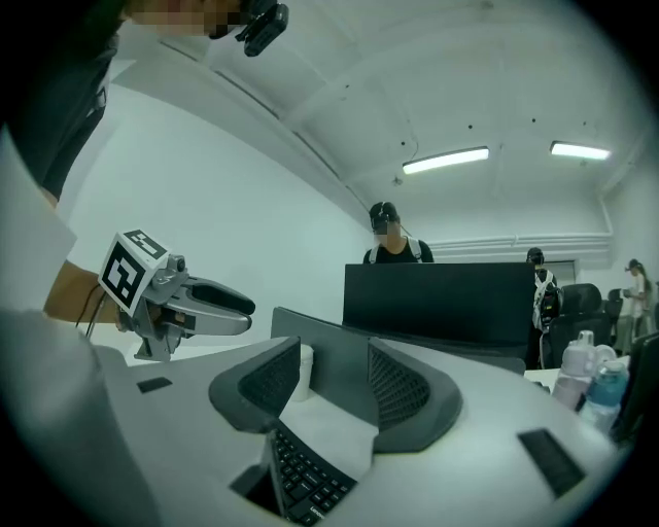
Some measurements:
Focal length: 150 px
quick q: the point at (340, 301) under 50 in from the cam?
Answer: no
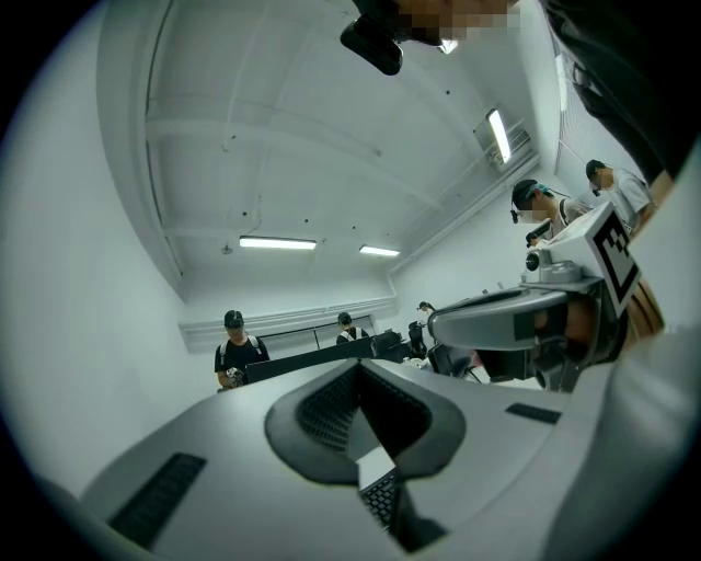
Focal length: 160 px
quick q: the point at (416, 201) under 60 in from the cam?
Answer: no
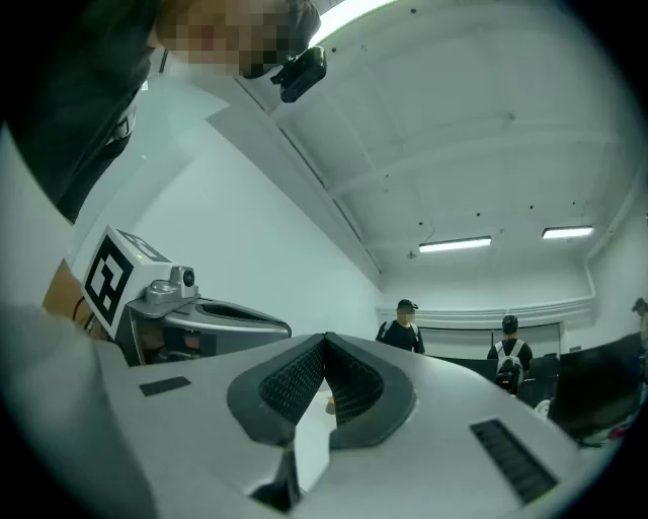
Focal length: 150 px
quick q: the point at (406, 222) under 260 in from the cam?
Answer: yes
